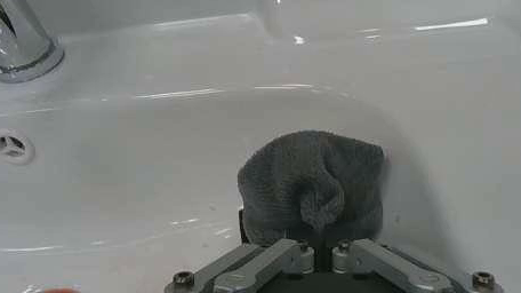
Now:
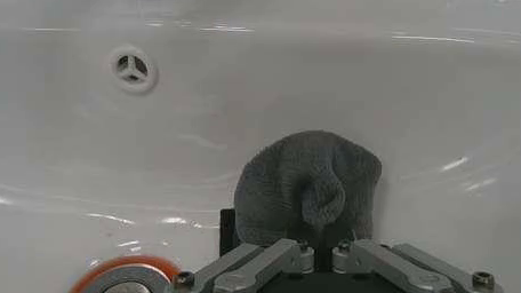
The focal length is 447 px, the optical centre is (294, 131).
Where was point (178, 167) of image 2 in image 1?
[70, 216]
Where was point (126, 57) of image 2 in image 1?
[3, 138]
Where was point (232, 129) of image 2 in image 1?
[105, 181]
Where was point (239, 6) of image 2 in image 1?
[92, 79]
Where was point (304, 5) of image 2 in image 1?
[146, 70]
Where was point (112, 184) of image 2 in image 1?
[19, 238]
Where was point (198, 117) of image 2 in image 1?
[75, 175]
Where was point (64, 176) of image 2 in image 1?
out of view
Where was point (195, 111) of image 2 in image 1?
[72, 171]
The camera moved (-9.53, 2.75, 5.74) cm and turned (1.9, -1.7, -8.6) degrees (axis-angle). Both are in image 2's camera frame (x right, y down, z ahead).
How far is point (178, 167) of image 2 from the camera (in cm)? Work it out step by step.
Same point in image 1: (70, 216)
Lens distortion: small
Corrected for the turn = (70, 216) rotated by (-1.9, 1.7, 8.6) degrees = (74, 197)
Disparity in x = 74 - 178 = -104 px
Pixels from centre = 74 - 294 = -220 px
Depth = (focal length * move right - pixels from centre * move ahead) / disparity = (447 * (-9.53) - (-220) * 5.74) / (-104) = (-4259.91 - (-1262.8)) / (-104) = -2997.11 / (-104) = 28.8 cm
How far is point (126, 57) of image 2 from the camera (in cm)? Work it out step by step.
Same point in image 1: (3, 138)
Lens distortion: small
Corrected for the turn = (3, 138) rotated by (-1.9, 1.7, 8.6) degrees = (23, 111)
Disparity in x = 23 - 126 = -103 px
Pixels from centre = 23 - 294 = -271 px
Depth = (focal length * move right - pixels from centre * move ahead) / disparity = (447 * (-9.53) - (-271) * 5.74) / (-103) = (-4259.91 - (-1555.54)) / (-103) = -2704.37 / (-103) = 26.3 cm
